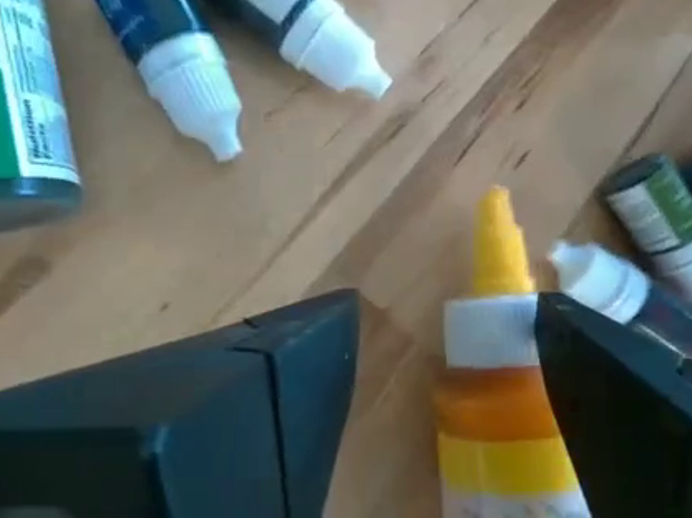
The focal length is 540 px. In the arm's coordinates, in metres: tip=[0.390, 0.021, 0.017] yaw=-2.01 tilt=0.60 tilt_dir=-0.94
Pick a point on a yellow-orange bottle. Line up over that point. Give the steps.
Yellow-orange bottle: at (498, 356)
Where the gripper would land: (413, 308)
Gap right in the image: about 0.011 m
Gap up in the image: about -0.009 m
Image right, in the arm's axes = (cos(yaw), sin(yaw)) = (cos(-2.01), sin(-2.01)) = (-0.425, -0.905)
Image up, in the arm's axes = (-sin(yaw), cos(yaw)) = (0.905, -0.425)
Move = gap right * image right + gap up * image up = 0.011 * (-0.425, -0.905) + (-0.009) * (0.905, -0.425) = (-0.013, -0.006) m
Goal = tip + move = (0.390, 0.021) + (-0.013, -0.006) = (0.377, 0.015) m
Distance to move = sqrt((-0.013)^2 + (-0.006)^2) = 0.014 m
Already lined up (within 0.02 m)? 0.014 < 0.02, so yes
